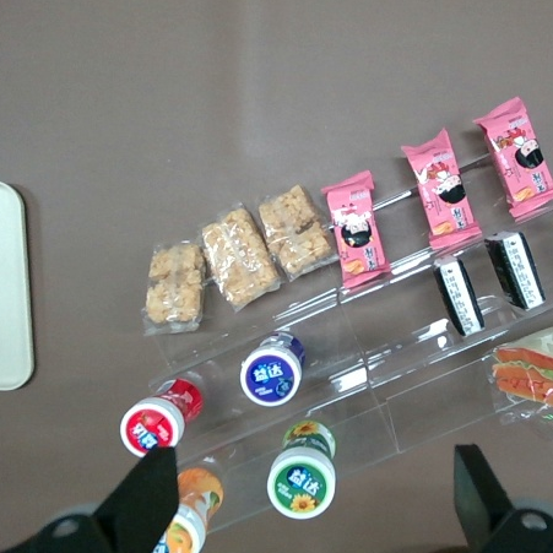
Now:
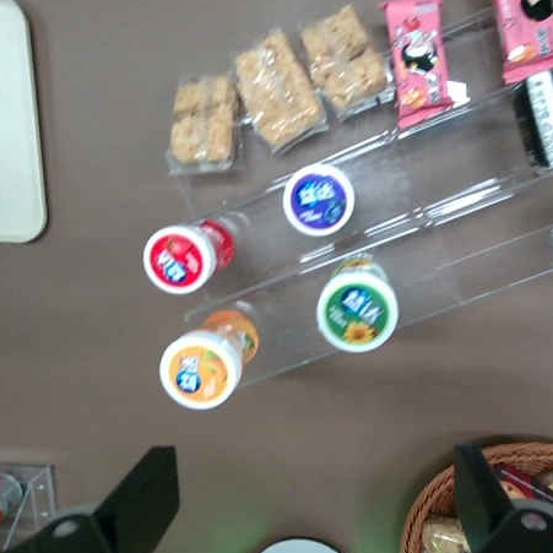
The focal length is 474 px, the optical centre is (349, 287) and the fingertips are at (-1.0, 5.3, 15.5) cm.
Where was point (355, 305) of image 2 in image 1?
[298, 480]
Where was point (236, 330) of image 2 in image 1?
[200, 493]
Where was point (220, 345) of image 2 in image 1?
[185, 517]
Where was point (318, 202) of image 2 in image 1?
[269, 380]
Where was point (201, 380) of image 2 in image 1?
[169, 549]
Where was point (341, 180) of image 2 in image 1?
[288, 360]
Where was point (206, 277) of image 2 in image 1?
[176, 441]
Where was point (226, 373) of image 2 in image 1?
[191, 541]
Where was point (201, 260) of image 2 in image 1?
[171, 430]
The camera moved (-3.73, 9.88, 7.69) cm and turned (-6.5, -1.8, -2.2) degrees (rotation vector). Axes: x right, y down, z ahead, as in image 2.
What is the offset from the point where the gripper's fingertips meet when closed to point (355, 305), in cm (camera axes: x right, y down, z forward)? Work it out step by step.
Match in image 1: (298, 480)
Lens distortion: small
With the camera's turn undone = (298, 480) rotated by (6.5, 1.8, 2.2) degrees = (309, 418)
Disparity in y = 418 − 305 = 113 px
Pixels from centre = 418 − 287 = 131 px
Depth = (focal length × move down − pixels from centre × move ahead) ÷ disparity = (474 × 9.88 − 131 × 7.69) ÷ 113 = (4683.12 − 1007.39) ÷ 113 = 3675.73 ÷ 113 = 32.5 cm
Right of the camera = (x − centre x) × depth ÷ focal length = (355 − 349) × 32.5 ÷ 474 = 0.4 cm
Down from the camera = (y − centre y) × depth ÷ focal length = (305 − 287) × 32.5 ÷ 474 = 1.2 cm
Offset = (right, down, depth) − fingertips = (0.4, 1.2, 32.5) − (-1.0, 5.3, 15.5) = (1.4, -4.1, 17.0) cm
Between the fingers? no
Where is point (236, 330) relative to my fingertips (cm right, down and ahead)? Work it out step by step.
Match in image 1: (200, 493)
Lens distortion: small
With the camera's turn undone = (200, 493) rotated by (6.5, 1.8, 2.2) degrees = (215, 425)
Disparity in y = 425 − 330 = 95 px
Pixels from centre = 425 − 287 = 138 px
Depth = (focal length × move down − pixels from centre × move ahead) ÷ disparity = (474 × 9.88 − 138 × 7.69) ÷ 95 = (4683.12 − 1061.22) ÷ 95 = 3621.9 ÷ 95 = 38.1 cm
Right of the camera = (x − centre x) × depth ÷ focal length = (236 − 349) × 38.1 ÷ 474 = -9.1 cm
Down from the camera = (y − centre y) × depth ÷ focal length = (330 − 287) × 38.1 ÷ 474 = 3.5 cm
Offset = (right, down, depth) − fingertips = (-9.1, 3.5, 38.1) − (-1.0, 5.3, 15.5) = (-8.1, -1.8, 22.6) cm
Between the fingers? no
